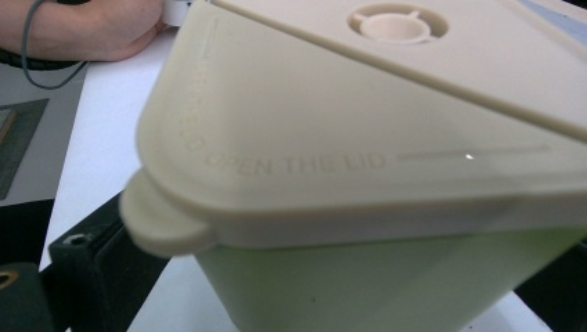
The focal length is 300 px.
### depth of point (126, 33)
No need to be exact. Spell it out.
Two hundred sixty-seven millimetres

### how far away is point (179, 299) from the camera in this shot
No need to be exact. Spell it out.
One hundred forty-three millimetres

### is point (141, 50) nearer to camera compared to point (97, 114)
Reply YES or NO.
NO

### Is point (18, 134) nearer the camera than point (67, 208) is? Reply YES or NO.
NO

### Can you tell how far point (219, 190) is from the camera? No need to be exact. Spell it out.
Twenty-five millimetres

### What's the length of the vector from point (67, 208) to point (179, 299)? No need to be exact. Spell it out.
Ninety-eight millimetres

